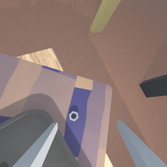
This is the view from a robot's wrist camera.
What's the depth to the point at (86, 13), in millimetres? about 1510 millimeters
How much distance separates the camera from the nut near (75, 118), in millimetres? about 211 millimeters
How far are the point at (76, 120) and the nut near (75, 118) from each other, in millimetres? about 11 millimeters
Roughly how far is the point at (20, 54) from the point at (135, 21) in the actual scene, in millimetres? about 2149 millimeters
